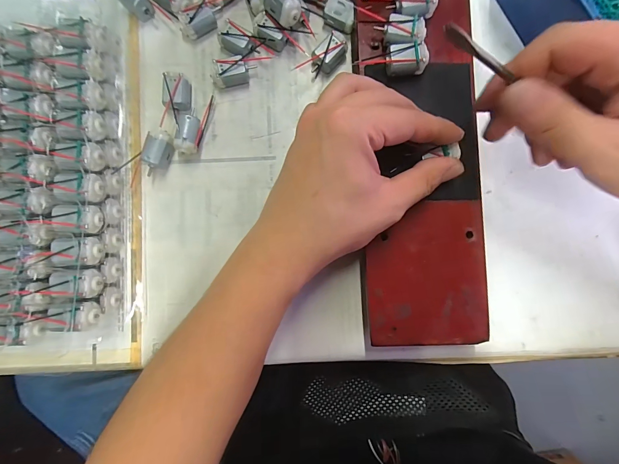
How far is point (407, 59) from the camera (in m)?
0.208
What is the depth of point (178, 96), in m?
0.232
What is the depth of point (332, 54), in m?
0.233
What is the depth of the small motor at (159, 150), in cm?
23.6
